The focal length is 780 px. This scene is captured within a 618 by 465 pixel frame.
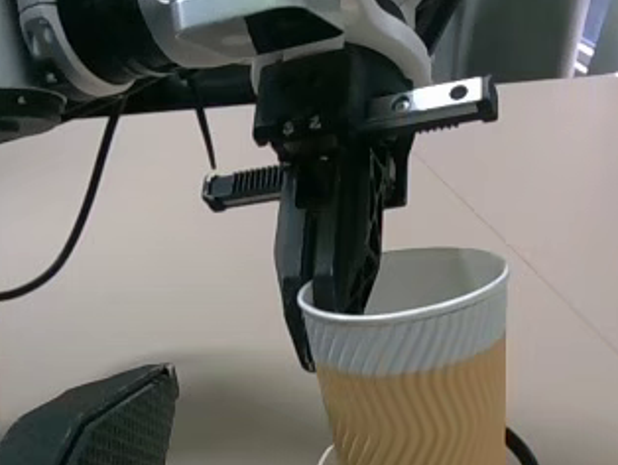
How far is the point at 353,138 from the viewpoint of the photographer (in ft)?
0.880

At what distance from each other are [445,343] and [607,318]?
1.181 ft

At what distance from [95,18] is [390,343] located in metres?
0.211

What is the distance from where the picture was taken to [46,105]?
0.363 meters

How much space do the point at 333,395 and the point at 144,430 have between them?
5.89 inches

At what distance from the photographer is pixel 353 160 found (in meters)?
0.271

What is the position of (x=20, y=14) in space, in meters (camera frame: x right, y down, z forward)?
(-0.124, -0.093, 0.355)

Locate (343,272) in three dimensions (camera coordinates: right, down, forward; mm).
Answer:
(12, 13, 253)

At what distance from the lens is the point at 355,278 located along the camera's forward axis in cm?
26.1

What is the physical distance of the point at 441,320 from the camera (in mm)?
211

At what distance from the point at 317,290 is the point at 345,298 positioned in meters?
0.011

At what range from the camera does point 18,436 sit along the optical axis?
0.253 ft

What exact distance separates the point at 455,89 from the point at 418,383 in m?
0.107

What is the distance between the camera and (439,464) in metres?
0.229

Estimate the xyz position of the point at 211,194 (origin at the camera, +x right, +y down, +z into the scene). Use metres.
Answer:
(-0.041, -0.016, 0.343)

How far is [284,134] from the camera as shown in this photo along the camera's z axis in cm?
27.3

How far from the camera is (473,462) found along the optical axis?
23.3 cm
